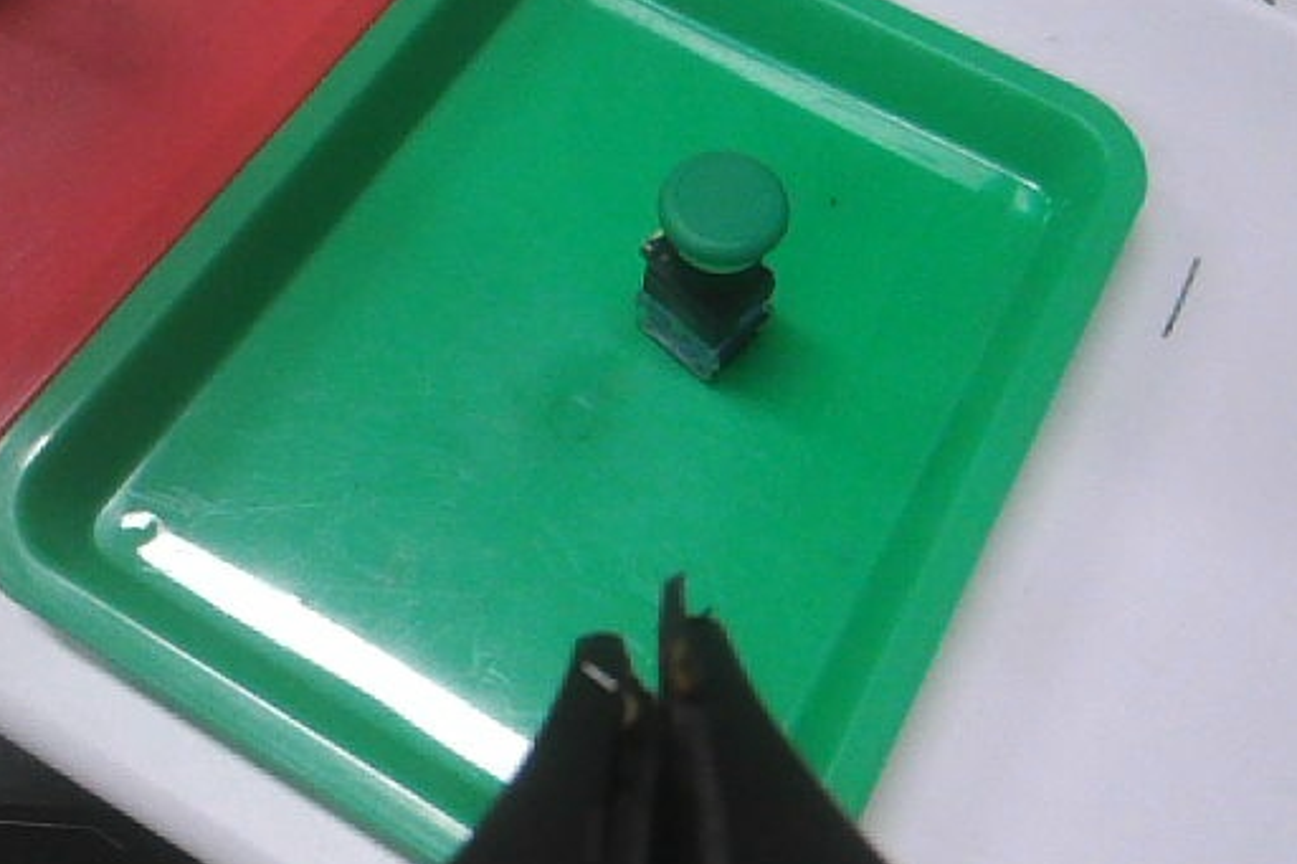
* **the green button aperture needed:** 3.7 centimetres
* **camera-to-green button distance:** 35.4 centimetres
